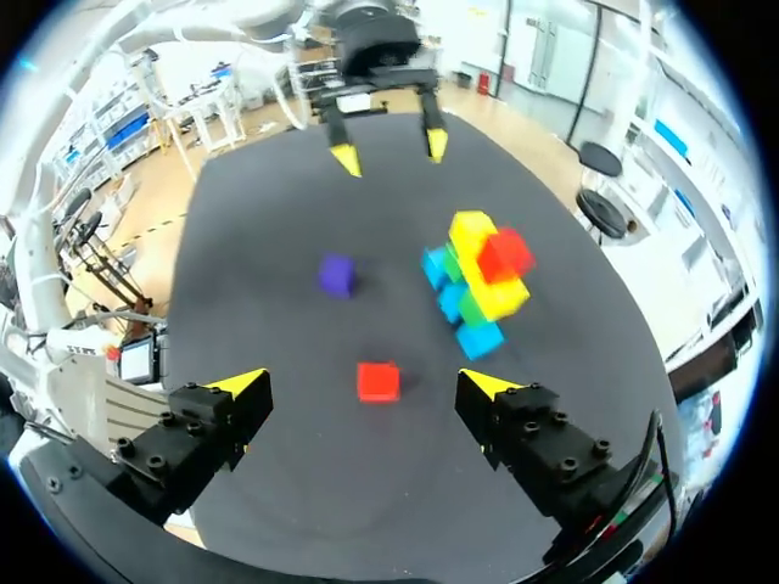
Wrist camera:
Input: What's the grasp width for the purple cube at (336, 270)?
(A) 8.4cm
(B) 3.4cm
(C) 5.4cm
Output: B
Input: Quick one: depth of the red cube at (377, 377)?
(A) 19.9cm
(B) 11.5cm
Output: A
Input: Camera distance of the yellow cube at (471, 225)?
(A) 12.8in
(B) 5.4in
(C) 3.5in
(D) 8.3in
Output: D
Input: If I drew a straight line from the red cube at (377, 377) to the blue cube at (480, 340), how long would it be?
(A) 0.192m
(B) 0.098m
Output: B
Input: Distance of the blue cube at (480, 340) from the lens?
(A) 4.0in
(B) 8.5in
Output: B
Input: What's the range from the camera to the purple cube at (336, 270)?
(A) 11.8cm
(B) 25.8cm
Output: B
